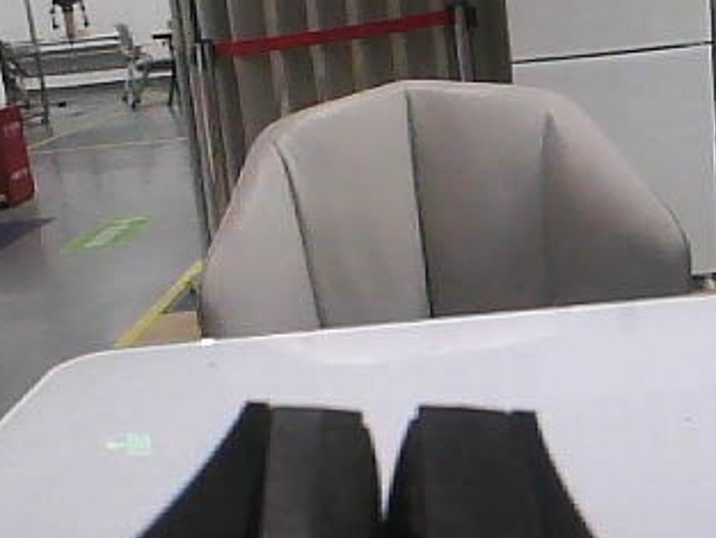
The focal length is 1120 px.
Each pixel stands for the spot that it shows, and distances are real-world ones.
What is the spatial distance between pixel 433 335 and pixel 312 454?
0.769 metres

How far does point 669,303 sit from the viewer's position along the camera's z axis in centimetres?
87.8

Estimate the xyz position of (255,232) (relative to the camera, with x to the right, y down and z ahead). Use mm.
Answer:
(-101, -36, 1103)

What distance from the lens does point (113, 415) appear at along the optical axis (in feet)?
2.580

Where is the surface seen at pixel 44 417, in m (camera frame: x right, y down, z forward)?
(-0.220, 0.104, 0.802)

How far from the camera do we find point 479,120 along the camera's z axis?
116.5cm

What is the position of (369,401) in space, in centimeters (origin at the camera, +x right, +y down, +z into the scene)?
(0.8, 8.9, 75.8)

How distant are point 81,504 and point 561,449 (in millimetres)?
277

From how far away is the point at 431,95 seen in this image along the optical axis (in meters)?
1.194

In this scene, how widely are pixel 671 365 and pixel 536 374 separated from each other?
0.090 m

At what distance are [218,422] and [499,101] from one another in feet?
1.822

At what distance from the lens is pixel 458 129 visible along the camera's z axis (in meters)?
1.172

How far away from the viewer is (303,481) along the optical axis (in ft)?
0.329

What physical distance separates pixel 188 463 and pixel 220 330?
0.366 m

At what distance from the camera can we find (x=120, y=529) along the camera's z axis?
619mm

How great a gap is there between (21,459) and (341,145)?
1.761 ft

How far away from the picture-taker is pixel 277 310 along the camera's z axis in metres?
1.101

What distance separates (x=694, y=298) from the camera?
34.53 inches
